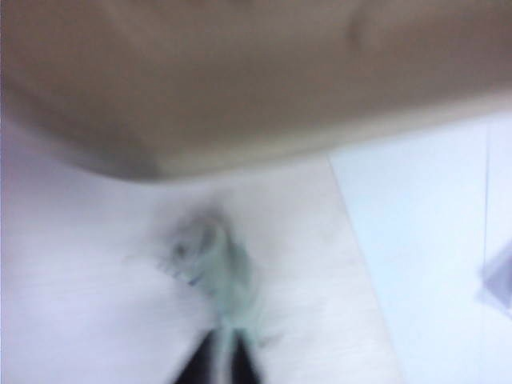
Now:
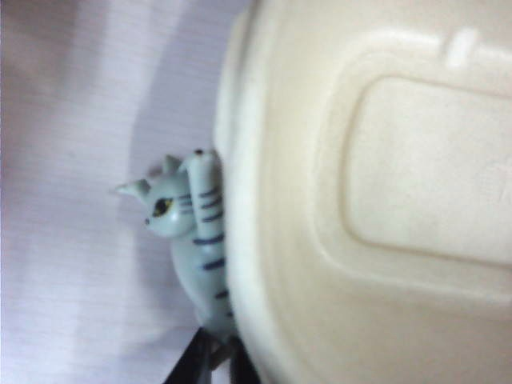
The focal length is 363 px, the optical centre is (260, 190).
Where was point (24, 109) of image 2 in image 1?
out of view
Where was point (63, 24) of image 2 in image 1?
out of view
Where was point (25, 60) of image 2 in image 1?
out of view
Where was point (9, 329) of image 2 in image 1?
out of view
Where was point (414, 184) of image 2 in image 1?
out of view
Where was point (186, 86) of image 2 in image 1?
out of view
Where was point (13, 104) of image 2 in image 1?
out of view
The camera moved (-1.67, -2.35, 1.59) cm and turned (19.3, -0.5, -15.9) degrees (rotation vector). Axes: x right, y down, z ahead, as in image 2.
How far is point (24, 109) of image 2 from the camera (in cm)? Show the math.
Match in image 1: out of view, so can't triangulate
Depth ≈ 10.0 cm
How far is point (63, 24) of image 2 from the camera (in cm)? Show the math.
Match in image 1: out of view, so can't triangulate
Depth ≈ 10.0 cm
